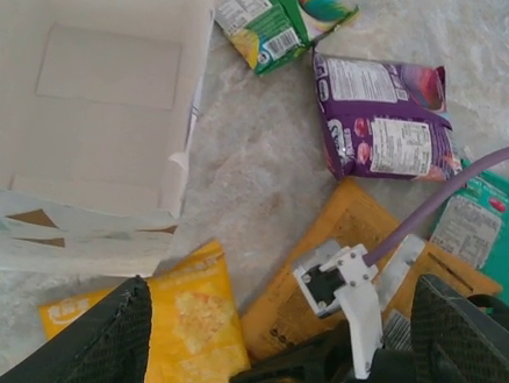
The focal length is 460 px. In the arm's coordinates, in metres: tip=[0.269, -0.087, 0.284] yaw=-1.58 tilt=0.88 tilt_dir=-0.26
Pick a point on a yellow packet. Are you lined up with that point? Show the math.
Yellow packet: at (198, 349)
Where the gripper would land if it went straight down: (180, 312)
Error right in the image ~ 0.014 m
Error up in the image ~ -0.025 m
Image right, in the arm's axes = (cos(yaw), sin(yaw)) = (cos(-1.58), sin(-1.58)) = (-0.009, -1.000)
Image up, in the arm's axes = (-sin(yaw), cos(yaw)) = (1.000, -0.009)
Move = error right * image right + error up * image up = 0.014 * (-0.009, -1.000) + (-0.025) * (1.000, -0.009) = (-0.025, -0.014) m
New position = tip + move = (0.269, -0.087) + (-0.025, -0.014) = (0.244, -0.101) m
Length of the move = sqrt((-0.025)**2 + (-0.014)**2) = 0.029 m
Lined up (within 0.02 m)? 0.029 >= 0.02, so no
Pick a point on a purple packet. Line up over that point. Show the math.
Purple packet: at (386, 120)
Where the gripper would land if it went straight down: (180, 312)
Error right in the image ~ 0.169 m
Error up in the image ~ 0.160 m
Image right, in the arm's axes = (cos(yaw), sin(yaw)) = (cos(-1.58), sin(-1.58)) = (-0.009, -1.000)
Image up, in the arm's axes = (-sin(yaw), cos(yaw)) = (1.000, -0.009)
Move = error right * image right + error up * image up = 0.169 * (-0.009, -1.000) + 0.160 * (1.000, -0.009) = (0.158, -0.170) m
New position = tip + move = (0.269, -0.087) + (0.158, -0.170) = (0.427, -0.257) m
Length of the move = sqrt(0.158**2 + (-0.170)**2) = 0.232 m
Lined up already (within 0.02 m)? 0.232 >= 0.02, so no
